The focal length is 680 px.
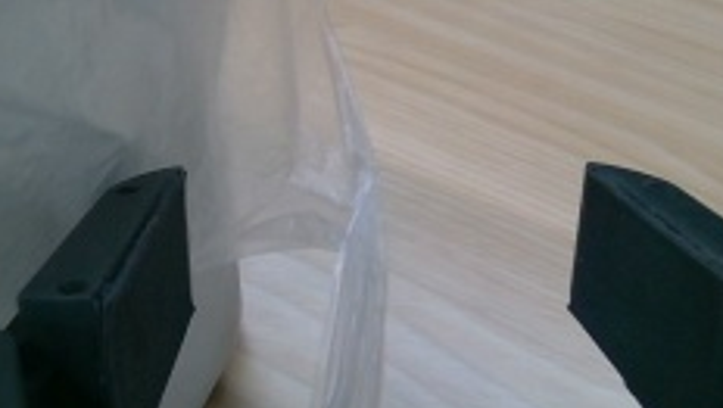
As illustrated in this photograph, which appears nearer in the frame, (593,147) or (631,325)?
(631,325)

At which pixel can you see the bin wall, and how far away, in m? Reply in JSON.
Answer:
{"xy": [197, 384], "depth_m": 0.163}

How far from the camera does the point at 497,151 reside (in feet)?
0.775

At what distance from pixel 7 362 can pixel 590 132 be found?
21.8 centimetres

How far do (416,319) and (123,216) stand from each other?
0.123 meters

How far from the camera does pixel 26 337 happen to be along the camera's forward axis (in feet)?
0.215

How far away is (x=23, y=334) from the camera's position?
0.215 ft

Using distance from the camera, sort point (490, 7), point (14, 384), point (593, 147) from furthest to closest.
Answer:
point (490, 7)
point (593, 147)
point (14, 384)

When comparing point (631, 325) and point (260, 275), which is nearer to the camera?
point (631, 325)

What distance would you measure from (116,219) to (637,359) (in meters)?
0.068

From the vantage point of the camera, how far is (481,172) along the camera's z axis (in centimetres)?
23.0

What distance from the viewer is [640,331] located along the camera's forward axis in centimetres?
8.8

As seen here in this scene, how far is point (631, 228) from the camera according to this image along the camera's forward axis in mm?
89

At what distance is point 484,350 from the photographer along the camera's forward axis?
0.188 m

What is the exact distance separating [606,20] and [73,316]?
0.889 feet

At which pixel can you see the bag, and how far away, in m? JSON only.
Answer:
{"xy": [338, 266], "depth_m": 0.196}

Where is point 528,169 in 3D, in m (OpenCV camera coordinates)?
(0.056, -0.012, 0.231)

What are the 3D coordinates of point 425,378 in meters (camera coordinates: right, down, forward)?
(0.017, 0.046, 0.182)

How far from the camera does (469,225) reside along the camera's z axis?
215mm
